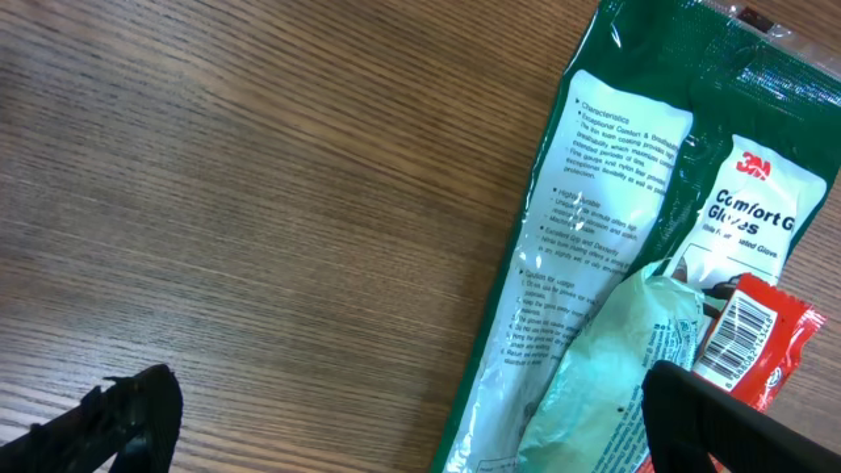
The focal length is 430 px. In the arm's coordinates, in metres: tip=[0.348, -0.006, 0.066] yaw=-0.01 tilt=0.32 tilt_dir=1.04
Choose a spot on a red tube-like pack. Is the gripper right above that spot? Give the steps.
Red tube-like pack: pixel (764, 329)
Spot straight below the gripper: (387, 286)
Gap right in the picture ~ 0.125 m
Gap up in the picture ~ -0.006 m
Picture right, in the arm's axes = (cos(yaw), sin(yaw)) = (cos(-0.01), sin(-0.01)) = (1.000, -0.010)
Picture up, in the arm's axes = (-sin(yaw), cos(yaw)) = (0.010, 1.000)
Move = gap right * picture right + gap up * picture up = 0.125 * (1.000, -0.010) + (-0.006) * (0.010, 1.000) = (0.125, -0.007) m
New position = tip + move = (0.348, -0.006) + (0.125, -0.007) = (0.473, -0.013) m
Distance to move = sqrt(0.125**2 + (-0.007)**2) = 0.125 m
Lined up (within 0.02 m)? 0.125 >= 0.02, so no
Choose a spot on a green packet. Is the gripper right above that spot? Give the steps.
Green packet: pixel (685, 171)
Spot straight below the gripper: (387, 286)
Gap right in the picture ~ 0.117 m
Gap up in the picture ~ 0.046 m
Picture right, in the arm's axes = (cos(yaw), sin(yaw)) = (cos(-0.01), sin(-0.01)) = (1.000, -0.010)
Picture up, in the arm's axes = (-sin(yaw), cos(yaw)) = (0.010, 1.000)
Move = gap right * picture right + gap up * picture up = 0.117 * (1.000, -0.010) + 0.046 * (0.010, 1.000) = (0.117, 0.045) m
New position = tip + move = (0.348, -0.006) + (0.117, 0.045) = (0.465, 0.039) m
Distance to move = sqrt(0.117**2 + 0.045**2) = 0.125 m
Lined up (within 0.02 m)? 0.125 >= 0.02, so no
